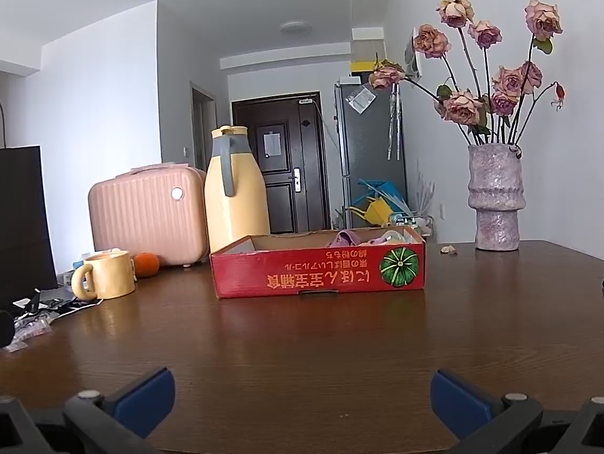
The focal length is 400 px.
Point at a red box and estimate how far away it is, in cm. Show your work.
Location: (260, 265)
Opposite edges: (212, 266), (424, 257)
Apparent size = √((424 - 212)² + (266 - 257)²) = 212 px
Real size ≈ 32.2 cm
Distance = focal length · real size / apparent size = 400 · 32.2 / 212 = 60.8 cm
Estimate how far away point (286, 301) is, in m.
0.579
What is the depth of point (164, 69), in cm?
295.5
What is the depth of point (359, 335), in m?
0.428
